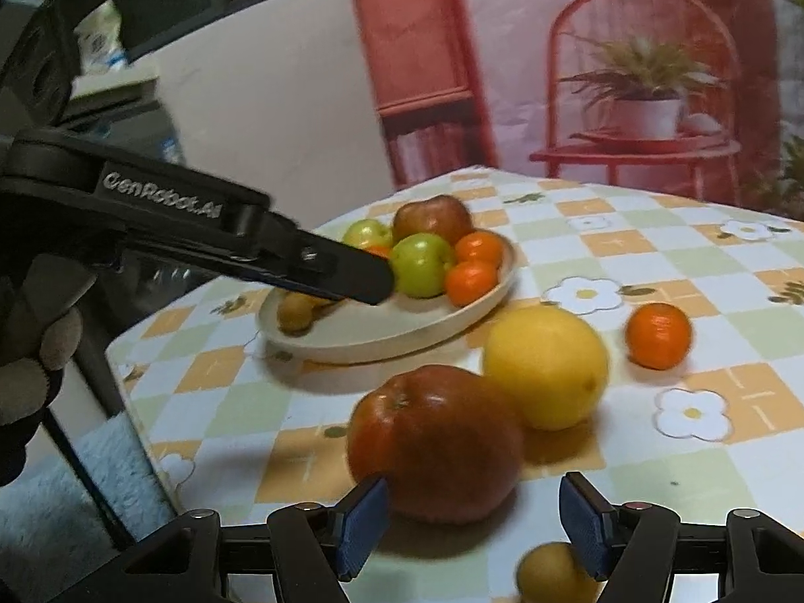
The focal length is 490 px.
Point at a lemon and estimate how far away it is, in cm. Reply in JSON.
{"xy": [547, 369], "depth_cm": 20.1}
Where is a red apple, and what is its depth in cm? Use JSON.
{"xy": [438, 441], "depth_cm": 16.7}
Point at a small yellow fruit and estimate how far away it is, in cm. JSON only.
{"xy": [553, 580], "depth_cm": 14.5}
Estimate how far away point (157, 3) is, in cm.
95.7
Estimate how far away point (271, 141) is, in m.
1.149
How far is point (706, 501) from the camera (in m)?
0.177
